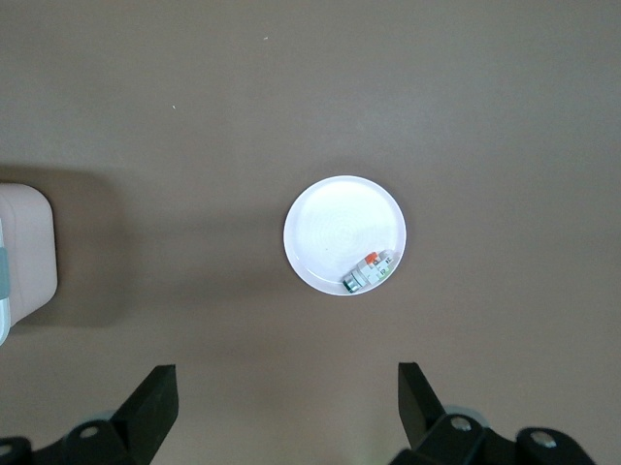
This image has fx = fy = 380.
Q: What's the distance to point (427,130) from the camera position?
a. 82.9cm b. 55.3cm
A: b
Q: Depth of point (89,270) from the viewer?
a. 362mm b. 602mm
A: b
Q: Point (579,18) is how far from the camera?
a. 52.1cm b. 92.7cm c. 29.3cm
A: a
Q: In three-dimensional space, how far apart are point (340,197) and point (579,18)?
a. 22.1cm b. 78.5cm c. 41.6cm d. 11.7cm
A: c
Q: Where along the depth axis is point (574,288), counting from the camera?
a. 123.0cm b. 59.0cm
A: b
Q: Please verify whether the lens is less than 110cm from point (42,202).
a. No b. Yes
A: b
